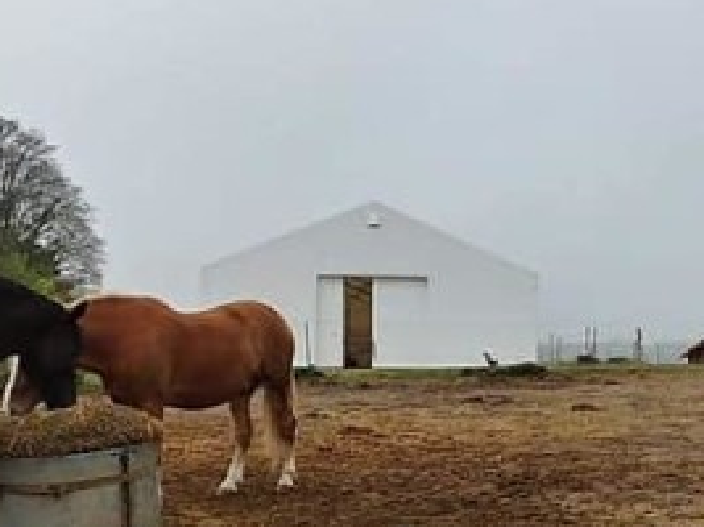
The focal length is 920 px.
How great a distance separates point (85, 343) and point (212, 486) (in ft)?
5.88

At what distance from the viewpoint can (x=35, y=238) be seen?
1366 inches

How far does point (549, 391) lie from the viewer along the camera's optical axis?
56.3 feet

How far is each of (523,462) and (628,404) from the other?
6309 mm

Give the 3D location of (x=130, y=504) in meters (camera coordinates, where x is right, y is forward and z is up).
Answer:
(-1.25, 5.06, -1.38)

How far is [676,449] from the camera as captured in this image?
881 centimetres

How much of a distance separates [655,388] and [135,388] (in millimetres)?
12939

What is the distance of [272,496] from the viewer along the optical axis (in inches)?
259

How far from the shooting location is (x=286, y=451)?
705 cm

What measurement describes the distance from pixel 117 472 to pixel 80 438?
28 cm

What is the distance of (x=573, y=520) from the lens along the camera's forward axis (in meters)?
5.63

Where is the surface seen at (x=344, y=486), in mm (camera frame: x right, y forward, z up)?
(-62, 7003, -1756)

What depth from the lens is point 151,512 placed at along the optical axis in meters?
5.19

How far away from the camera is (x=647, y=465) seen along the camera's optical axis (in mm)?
7834

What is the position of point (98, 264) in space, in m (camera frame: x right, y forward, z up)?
(-10.06, 37.11, -0.28)

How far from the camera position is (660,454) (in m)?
8.46
